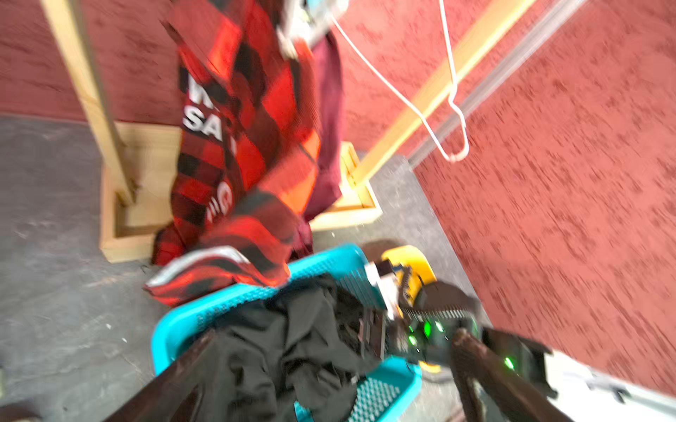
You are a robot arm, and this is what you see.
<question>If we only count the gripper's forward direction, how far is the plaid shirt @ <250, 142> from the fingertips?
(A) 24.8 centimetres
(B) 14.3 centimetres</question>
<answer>B</answer>
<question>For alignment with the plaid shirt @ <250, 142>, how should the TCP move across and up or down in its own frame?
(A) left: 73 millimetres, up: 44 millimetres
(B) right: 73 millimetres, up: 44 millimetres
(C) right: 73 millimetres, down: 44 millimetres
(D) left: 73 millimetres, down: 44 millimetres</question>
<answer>A</answer>
